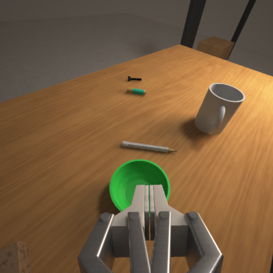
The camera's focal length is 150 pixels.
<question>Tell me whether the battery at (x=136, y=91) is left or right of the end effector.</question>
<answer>Left for the battery at (x=136, y=91).</answer>
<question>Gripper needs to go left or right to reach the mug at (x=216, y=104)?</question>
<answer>My answer: right.</answer>
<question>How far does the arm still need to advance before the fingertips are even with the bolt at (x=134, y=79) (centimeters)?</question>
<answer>About 39.0 centimeters along the axis.</answer>
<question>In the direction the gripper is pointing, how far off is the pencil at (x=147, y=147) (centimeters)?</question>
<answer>About 16.6 centimeters, forward only.</answer>
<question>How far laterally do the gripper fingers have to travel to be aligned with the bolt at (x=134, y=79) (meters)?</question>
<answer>Best guess: 0.042 meters to the left.</answer>
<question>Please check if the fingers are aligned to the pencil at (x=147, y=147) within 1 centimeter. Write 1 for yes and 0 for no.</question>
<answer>0</answer>
